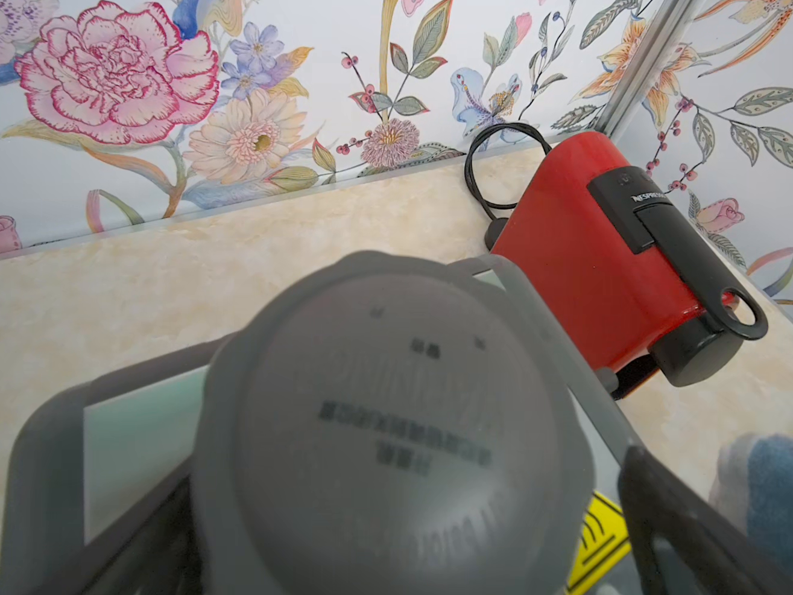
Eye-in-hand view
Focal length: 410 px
> Is the yellow hazard sign's center x pixel coordinate less than the dark round lid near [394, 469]'s?
(a) no
(b) yes
(a)
> With x increasing toward the image's left edge, which of the dark round lid or the yellow hazard sign has the smaller x?
(a) the yellow hazard sign
(b) the dark round lid
(a)
> In a nearest-first ordering of the dark round lid and the yellow hazard sign by distance from the camera, would placing the yellow hazard sign first be correct or wrong?
(a) wrong
(b) correct
(a)
> Pulled directly away from the camera, would the dark round lid lead the way ahead of the yellow hazard sign?
(a) yes
(b) no
(b)
> Would a gripper entering from the right border of the photo reach the red coffee machine near [639, 290] sooner than one entering from the left border?
(a) yes
(b) no
(a)
